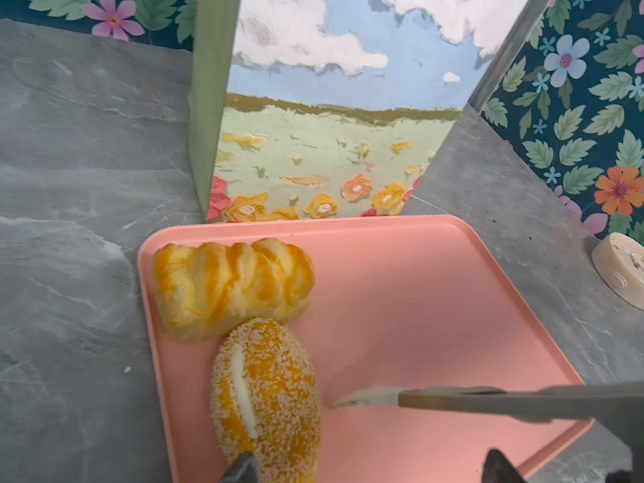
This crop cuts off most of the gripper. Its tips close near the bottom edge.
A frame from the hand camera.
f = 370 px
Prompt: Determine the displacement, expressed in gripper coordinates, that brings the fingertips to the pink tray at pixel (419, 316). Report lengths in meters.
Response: right by 0.049 m, down by 0.126 m, forward by 0.244 m

